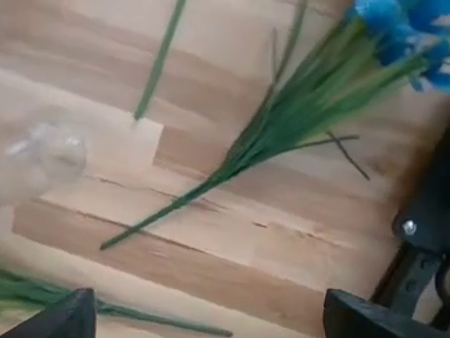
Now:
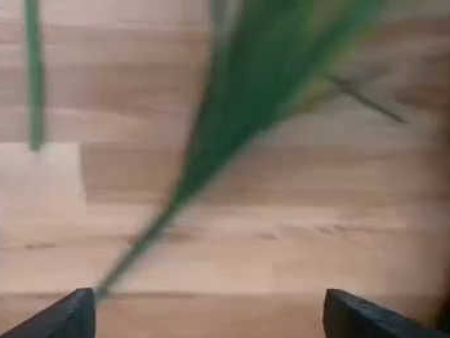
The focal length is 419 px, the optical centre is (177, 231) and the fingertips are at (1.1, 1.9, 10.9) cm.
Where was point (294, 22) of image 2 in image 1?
[318, 93]
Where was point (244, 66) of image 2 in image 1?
[282, 111]
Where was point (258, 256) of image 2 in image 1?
[249, 237]
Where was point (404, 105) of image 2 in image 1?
[371, 168]
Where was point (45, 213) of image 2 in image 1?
[123, 161]
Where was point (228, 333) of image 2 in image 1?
[210, 286]
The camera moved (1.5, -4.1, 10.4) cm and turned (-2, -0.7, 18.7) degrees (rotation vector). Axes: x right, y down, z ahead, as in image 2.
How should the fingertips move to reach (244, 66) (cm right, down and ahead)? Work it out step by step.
Same point in image 1: (282, 111)
Lens distortion: small
Without the rotation = (282, 111) rotated by (2, 0.7, -18.7) degrees = (242, 66)
Disparity in x = 242 - 244 = -2 px, too small to triangulate
Depth by eye ≈ 18.5 cm
Right of the camera = (x - centre x) * depth / focal length = (244 - 177) * 18.5 / 419 = 3.0 cm
Down from the camera = (y - centre y) * depth / focal length = (66 - 231) * 18.5 / 419 = -7.3 cm
Offset = (right, down, depth) - fingertips = (3.0, -7.3, 18.5) - (1.1, 1.9, 10.9) = (1.9, -9.2, 7.6) cm
Would closing now pinch that exact spot? no
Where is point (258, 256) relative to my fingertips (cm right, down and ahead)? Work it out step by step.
Same point in image 1: (249, 237)
Lens distortion: small
Without the rotation = (249, 237) rotated by (2, 0.7, -18.7) degrees = (250, 198)
Disparity in y = 198 - 256 = -58 px
Pixels from centre = 198 - 231 = -33 px
Depth = (focal length * move down - pixels from centre * move ahead) / disparity = (419 * (-4.1) - (-33) * 10.4) / (-58) = (-1717.9 - (-343.2)) / (-58) = -1374.7 / (-58) = 23.7 cm
Right of the camera = (x - centre x) * depth / focal length = (258 - 177) * 23.7 / 419 = 4.6 cm
Down from the camera = (y - centre y) * depth / focal length = (256 - 231) * 23.7 / 419 = 1.4 cm
Offset = (right, down, depth) - fingertips = (4.6, 1.4, 23.7) - (1.1, 1.9, 10.9) = (3.5, -0.5, 12.8) cm
Would closing now pinch that exact spot? no
